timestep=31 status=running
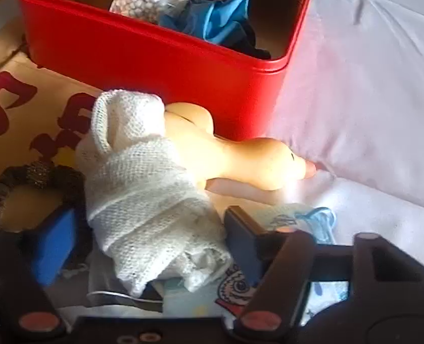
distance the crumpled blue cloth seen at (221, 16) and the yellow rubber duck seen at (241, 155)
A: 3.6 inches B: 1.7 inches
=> A
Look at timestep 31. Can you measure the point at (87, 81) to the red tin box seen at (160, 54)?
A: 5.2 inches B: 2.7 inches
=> B
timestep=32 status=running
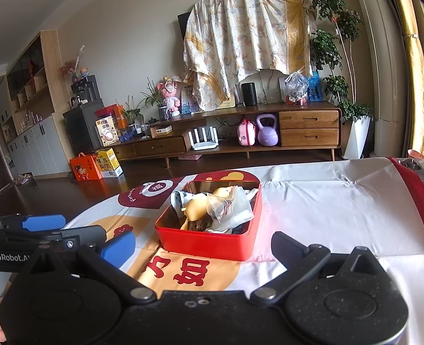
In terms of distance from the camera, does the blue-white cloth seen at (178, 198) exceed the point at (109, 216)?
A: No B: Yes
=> A
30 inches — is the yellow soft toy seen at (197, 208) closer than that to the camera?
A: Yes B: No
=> A
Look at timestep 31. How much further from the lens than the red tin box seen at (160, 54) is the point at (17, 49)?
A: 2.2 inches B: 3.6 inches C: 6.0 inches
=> A
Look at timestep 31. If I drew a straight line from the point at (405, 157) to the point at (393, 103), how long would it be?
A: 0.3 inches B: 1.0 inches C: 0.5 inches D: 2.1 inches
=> D
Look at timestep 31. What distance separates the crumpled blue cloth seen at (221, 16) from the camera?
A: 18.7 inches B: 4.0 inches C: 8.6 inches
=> C
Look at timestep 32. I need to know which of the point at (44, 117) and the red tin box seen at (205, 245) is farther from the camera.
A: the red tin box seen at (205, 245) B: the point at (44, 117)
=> B
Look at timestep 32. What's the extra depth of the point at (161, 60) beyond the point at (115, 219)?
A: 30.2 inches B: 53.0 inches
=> B
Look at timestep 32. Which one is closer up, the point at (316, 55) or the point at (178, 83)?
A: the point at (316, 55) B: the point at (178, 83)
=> A
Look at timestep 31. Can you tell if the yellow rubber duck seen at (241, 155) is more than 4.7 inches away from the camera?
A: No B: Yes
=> B
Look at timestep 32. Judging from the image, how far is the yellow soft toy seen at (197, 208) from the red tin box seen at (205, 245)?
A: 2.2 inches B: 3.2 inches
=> B
